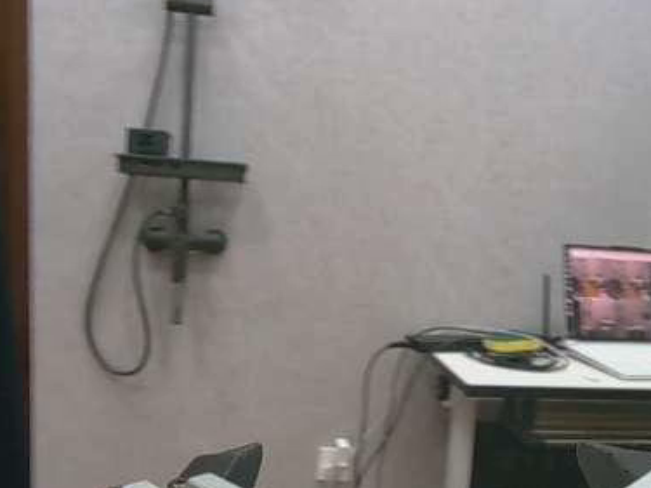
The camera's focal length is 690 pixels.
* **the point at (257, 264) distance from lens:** 1.71m
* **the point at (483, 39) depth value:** 1.73m
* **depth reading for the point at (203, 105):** 1.68m
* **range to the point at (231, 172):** 1.58m
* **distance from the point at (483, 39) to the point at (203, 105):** 0.71m
